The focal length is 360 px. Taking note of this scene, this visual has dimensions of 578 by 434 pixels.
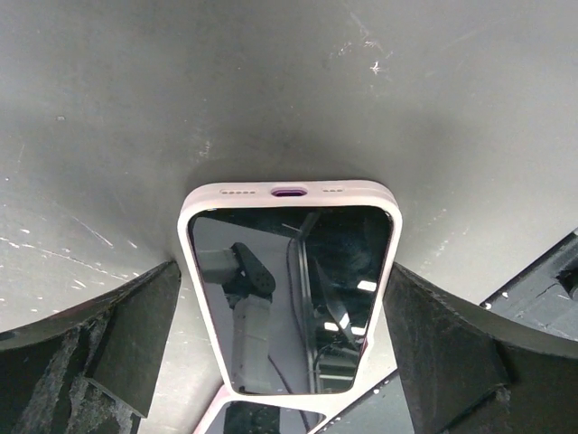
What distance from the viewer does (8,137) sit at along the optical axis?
109 mm

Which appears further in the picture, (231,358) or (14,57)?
(231,358)

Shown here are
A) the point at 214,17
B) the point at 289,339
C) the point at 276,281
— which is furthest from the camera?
the point at 289,339

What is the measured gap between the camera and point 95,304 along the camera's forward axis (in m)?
0.10

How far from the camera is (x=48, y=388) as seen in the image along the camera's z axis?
6.5 cm

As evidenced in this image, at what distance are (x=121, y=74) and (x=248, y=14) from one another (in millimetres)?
39

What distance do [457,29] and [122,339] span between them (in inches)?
4.70

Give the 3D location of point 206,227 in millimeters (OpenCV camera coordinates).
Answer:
(-28, 3, 121)

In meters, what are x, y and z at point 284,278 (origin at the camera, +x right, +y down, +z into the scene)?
(-0.002, 0.023, 0.136)

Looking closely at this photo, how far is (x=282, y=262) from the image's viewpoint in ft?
0.43

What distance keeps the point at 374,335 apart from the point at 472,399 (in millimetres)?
112

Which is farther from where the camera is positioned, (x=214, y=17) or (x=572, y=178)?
(x=572, y=178)

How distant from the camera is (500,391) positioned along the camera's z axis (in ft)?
0.22

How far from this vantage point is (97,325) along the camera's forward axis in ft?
0.27

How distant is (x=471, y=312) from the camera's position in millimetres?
91

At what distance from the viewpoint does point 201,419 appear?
10.47 inches

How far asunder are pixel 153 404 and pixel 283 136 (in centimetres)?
22.8

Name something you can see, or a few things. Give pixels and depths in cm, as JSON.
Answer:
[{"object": "phone", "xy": [291, 289], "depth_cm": 14.0}, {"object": "scuffed grey table", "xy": [272, 90], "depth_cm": 9.9}]
